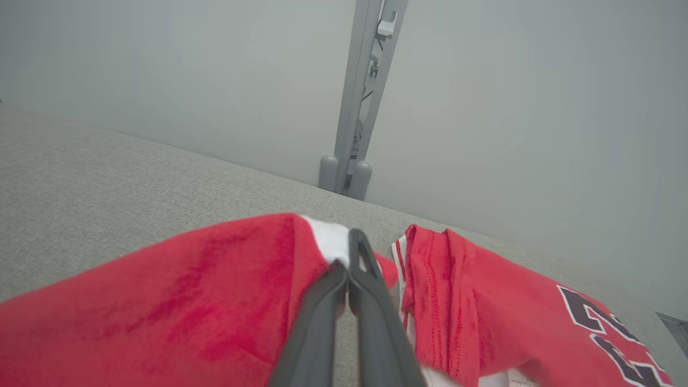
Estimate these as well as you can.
The camera is separated from the spot at <482, 23> by 36 cm.
Measured from the camera, the spot at <428, 79> is 43 cm away.
Going straight from the spot at <602, 49> to the spot at <66, 13> covers 92 cm.
Between the spot at <602, 49> and the spot at <66, 13>, the nearer to the camera turns out to be the spot at <602, 49>.
From the viewpoint of this photo, the spot at <506, 65> is 39 cm away.
